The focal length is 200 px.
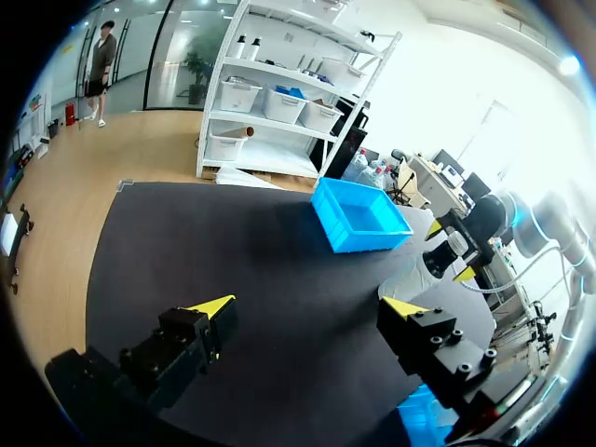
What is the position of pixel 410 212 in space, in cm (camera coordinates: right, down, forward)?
(43.0, -6.1, 73.5)

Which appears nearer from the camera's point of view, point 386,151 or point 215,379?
point 215,379

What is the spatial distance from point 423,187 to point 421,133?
2.598 ft

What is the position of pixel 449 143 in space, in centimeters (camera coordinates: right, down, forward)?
(232.8, -136.4, 236.5)

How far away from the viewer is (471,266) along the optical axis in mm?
241

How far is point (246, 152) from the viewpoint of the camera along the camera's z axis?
5.414 feet

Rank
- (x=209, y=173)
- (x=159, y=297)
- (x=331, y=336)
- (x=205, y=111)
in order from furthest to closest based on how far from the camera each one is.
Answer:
(x=209, y=173) > (x=205, y=111) > (x=331, y=336) > (x=159, y=297)

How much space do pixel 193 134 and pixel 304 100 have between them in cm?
150.3

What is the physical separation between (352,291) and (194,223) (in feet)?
1.05

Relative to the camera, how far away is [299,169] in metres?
1.83

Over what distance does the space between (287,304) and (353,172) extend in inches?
81.38

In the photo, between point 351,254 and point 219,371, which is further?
point 351,254

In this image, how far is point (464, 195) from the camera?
207.8 centimetres

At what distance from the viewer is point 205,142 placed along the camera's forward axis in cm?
128.6

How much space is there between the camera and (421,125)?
2068mm

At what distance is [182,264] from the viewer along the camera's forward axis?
0.825 feet

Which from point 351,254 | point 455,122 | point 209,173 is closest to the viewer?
point 351,254

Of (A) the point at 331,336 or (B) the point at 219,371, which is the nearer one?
(B) the point at 219,371

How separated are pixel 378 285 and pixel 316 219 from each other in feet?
0.68

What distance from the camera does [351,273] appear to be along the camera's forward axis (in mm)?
385

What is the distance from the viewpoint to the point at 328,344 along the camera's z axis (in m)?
0.27

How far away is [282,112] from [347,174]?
45.93 inches

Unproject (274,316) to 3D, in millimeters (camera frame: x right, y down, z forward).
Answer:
(-48, 131, 266)
